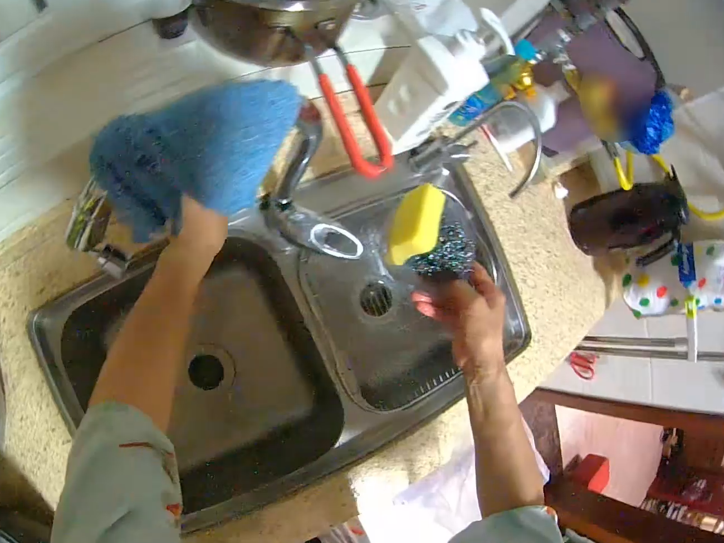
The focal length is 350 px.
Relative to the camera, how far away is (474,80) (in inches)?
13.95

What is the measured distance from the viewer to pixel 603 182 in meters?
0.69

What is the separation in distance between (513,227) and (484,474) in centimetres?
43.0

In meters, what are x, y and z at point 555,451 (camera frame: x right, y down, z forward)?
(1.138, 0.945, 1.508)

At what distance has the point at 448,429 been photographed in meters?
0.50

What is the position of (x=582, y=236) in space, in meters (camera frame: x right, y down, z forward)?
(0.510, -0.086, 0.667)

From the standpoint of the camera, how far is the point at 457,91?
363 mm

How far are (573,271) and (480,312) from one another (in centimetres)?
44.3

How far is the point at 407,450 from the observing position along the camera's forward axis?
47.8cm

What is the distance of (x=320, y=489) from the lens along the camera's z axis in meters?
0.45

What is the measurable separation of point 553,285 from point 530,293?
77mm

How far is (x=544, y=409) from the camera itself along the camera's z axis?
150.6cm

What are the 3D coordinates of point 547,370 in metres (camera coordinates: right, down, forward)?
(0.375, 0.182, 0.591)

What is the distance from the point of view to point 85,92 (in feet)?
0.89

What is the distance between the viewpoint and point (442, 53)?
1.063 ft
